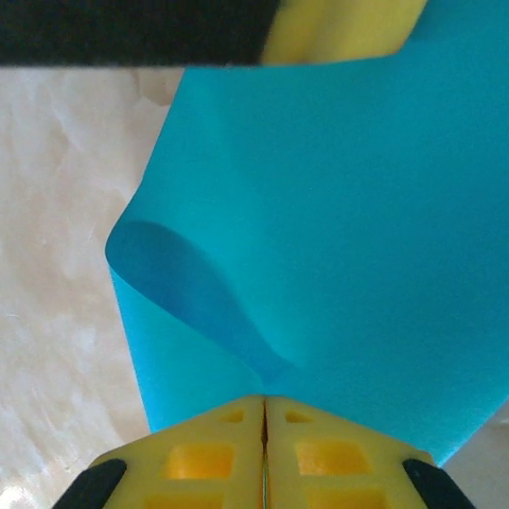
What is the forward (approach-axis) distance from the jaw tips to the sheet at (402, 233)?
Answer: 0.7 cm
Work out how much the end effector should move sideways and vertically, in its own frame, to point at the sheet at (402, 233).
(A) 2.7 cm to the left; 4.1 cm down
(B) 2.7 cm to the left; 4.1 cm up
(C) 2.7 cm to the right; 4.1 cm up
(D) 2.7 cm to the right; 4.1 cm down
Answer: C
